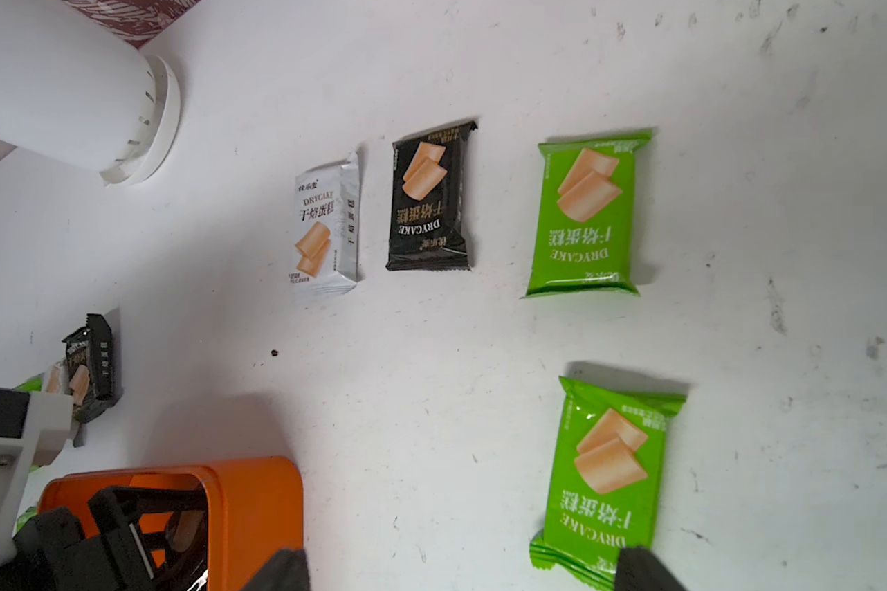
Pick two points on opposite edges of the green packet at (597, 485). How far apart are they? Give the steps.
Physical size: about 4.3 cm
Edge pixels: (550, 477), (657, 497)
Size in pixels = sqrt((657 - 550)^2 + (497 - 477)^2) = 109 px
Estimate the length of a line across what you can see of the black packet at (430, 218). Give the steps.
Physical size: about 7.4 cm
Edge pixels: (428, 269), (434, 130)
Size in pixels = sqrt((434 - 428)^2 + (269 - 130)^2) = 139 px
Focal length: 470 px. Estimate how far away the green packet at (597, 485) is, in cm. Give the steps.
Distance from the camera = focal length * physical size / size in pixels = 470 * 4.3 / 109 = 18.5 cm
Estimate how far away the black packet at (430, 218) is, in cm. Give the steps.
Distance from the camera = focal length * physical size / size in pixels = 470 * 7.4 / 139 = 25.0 cm
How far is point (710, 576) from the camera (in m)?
0.184
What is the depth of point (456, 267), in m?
0.255
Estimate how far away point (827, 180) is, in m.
0.187
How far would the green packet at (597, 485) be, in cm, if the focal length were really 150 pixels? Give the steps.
Distance from the camera = focal length * physical size / size in pixels = 150 * 4.3 / 109 = 5.9 cm
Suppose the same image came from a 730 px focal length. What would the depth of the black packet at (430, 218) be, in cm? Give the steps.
Distance from the camera = focal length * physical size / size in pixels = 730 * 7.4 / 139 = 38.9 cm
